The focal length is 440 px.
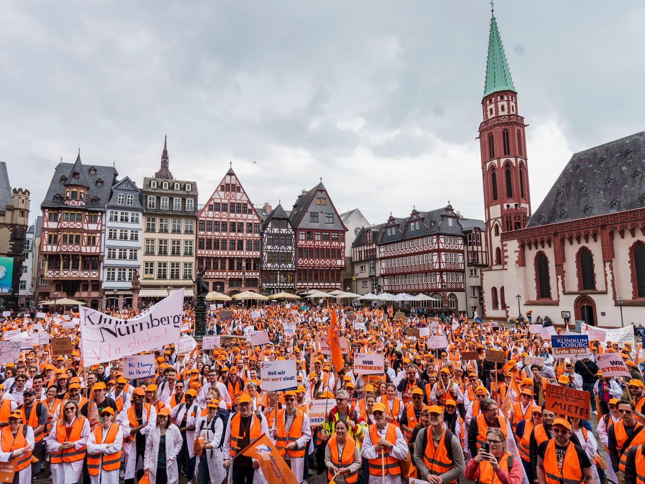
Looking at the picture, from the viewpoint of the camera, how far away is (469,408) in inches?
298

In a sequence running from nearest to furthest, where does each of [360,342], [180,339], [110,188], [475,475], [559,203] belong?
[475,475]
[180,339]
[360,342]
[559,203]
[110,188]

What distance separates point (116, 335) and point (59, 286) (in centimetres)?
4152

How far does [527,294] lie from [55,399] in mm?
39225

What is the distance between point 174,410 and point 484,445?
491cm

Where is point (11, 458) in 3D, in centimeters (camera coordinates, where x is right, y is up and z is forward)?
(-422, -294, 585)

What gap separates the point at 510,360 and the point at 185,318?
21.3 meters

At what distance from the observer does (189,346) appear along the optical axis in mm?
12944

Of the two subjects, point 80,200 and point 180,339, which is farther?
point 80,200

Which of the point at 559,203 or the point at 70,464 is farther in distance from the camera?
the point at 559,203

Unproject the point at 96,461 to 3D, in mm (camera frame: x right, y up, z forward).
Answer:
(-3239, -3149, 6204)

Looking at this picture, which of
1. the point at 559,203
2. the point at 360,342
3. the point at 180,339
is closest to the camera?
the point at 180,339

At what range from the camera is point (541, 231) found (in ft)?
124

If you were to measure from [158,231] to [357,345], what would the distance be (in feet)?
125

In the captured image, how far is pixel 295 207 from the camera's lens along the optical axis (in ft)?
201

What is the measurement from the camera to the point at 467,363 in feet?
42.8

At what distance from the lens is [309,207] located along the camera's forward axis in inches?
2153

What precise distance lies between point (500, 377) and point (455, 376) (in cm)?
280

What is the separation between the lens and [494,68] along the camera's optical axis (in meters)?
47.6

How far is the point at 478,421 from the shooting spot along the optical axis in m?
6.59

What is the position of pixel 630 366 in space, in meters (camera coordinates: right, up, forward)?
(6.71, -2.71, 9.79)

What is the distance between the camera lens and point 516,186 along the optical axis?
4481 centimetres

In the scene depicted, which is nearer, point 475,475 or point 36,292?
point 475,475
